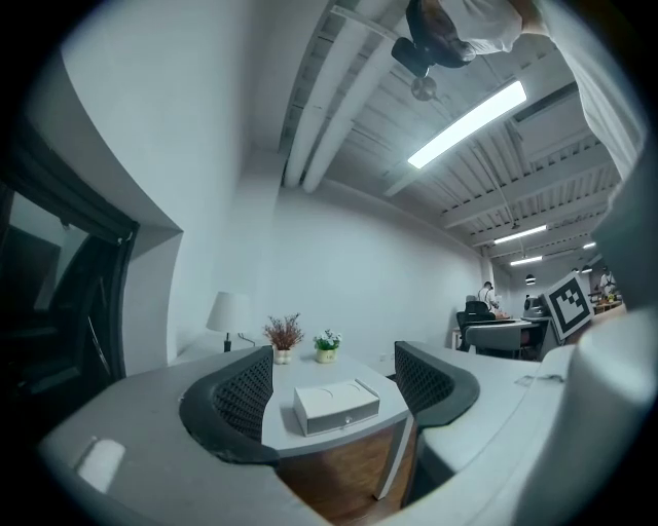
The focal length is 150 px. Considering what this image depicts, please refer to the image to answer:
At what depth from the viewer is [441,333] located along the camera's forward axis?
2.365 metres

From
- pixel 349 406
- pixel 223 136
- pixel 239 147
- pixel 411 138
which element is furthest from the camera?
pixel 411 138

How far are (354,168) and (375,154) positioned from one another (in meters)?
0.349

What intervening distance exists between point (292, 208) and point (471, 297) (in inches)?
138.92

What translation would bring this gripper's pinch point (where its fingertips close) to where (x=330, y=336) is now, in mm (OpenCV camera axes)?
(-12, 382, 762)

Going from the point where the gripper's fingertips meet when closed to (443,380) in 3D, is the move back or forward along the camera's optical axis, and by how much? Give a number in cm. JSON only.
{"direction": "back", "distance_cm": 6.5}

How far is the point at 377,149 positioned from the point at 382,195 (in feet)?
2.104

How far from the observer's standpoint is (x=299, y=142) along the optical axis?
42.61 inches

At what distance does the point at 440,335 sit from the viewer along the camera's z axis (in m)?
2.346

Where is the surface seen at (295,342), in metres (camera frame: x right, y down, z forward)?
(-0.197, 0.439, 0.793)

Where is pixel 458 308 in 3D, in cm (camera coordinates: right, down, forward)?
(267.8, 95.8, 267.2)

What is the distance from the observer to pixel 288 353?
750mm

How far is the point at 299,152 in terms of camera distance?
1181 mm

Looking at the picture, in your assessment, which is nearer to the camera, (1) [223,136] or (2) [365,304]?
(1) [223,136]

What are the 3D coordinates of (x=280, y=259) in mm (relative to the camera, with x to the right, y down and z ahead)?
(-511, -42, 1510)

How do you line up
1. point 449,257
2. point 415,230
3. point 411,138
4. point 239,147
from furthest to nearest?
point 449,257 → point 415,230 → point 411,138 → point 239,147

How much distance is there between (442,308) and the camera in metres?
2.430

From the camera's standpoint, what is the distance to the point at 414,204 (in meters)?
2.338

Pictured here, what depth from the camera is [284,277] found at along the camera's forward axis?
4.931 feet

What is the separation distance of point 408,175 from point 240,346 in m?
2.332

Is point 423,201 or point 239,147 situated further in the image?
point 423,201

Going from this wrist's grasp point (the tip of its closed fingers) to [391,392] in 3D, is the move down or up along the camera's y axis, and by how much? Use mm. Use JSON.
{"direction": "down", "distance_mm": 477}

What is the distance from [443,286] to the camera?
2.510 m

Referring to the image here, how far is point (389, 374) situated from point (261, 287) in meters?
2.003

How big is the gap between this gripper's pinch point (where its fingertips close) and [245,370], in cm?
7.1

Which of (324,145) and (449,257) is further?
(449,257)

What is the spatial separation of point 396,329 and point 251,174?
253.0 centimetres
